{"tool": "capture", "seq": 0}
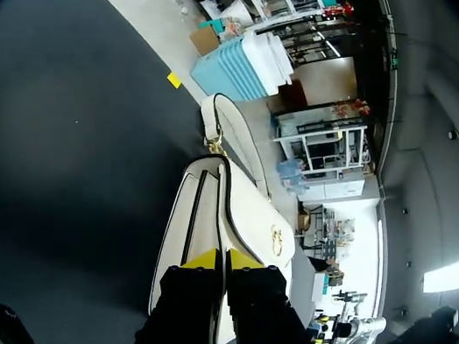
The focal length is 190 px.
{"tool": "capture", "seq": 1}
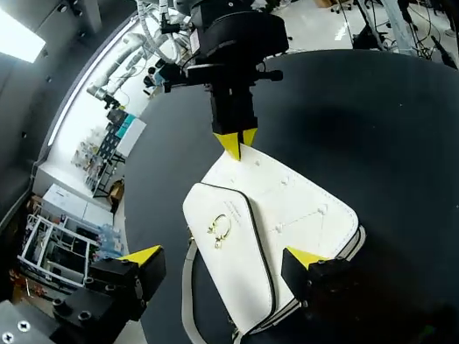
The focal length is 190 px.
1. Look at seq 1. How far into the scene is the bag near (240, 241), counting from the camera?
~0.16 m
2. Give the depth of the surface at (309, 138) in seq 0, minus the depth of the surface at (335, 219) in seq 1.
3.36 m
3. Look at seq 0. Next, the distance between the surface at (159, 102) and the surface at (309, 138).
~3.78 m
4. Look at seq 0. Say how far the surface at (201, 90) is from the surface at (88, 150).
~1.72 m
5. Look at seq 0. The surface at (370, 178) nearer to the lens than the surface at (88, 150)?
No
